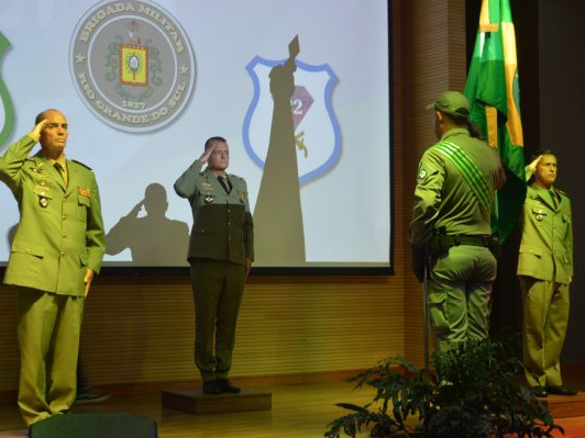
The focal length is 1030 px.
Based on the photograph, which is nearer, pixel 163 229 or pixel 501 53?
pixel 501 53

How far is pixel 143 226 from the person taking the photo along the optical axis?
6.60m

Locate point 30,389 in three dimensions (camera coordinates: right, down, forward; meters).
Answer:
(-1.20, 0.78, 4.70)

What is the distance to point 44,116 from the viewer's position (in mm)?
4840

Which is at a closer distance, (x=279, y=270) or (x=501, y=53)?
(x=501, y=53)

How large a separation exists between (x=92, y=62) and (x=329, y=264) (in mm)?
2204

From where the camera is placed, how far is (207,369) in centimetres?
596

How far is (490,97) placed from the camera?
5.58m

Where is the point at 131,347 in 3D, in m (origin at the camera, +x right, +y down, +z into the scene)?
(-1.05, 0.84, 6.68)

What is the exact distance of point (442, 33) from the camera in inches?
300

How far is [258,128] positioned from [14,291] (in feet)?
6.55

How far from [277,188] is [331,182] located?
456mm

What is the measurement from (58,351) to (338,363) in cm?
316

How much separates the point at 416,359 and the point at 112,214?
2.65 m

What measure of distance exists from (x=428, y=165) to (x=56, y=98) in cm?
268

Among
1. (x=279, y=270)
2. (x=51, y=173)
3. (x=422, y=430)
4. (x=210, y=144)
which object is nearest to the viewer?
(x=422, y=430)

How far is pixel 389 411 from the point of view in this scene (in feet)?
19.8

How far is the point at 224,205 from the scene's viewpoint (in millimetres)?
5965

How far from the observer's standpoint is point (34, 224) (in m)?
4.75

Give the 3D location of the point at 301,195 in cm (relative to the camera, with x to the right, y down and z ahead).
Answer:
(7, -16, 729)

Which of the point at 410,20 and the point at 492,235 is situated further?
the point at 410,20

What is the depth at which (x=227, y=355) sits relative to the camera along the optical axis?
19.7 feet

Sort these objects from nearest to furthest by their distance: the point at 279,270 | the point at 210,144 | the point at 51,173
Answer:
the point at 51,173 → the point at 210,144 → the point at 279,270
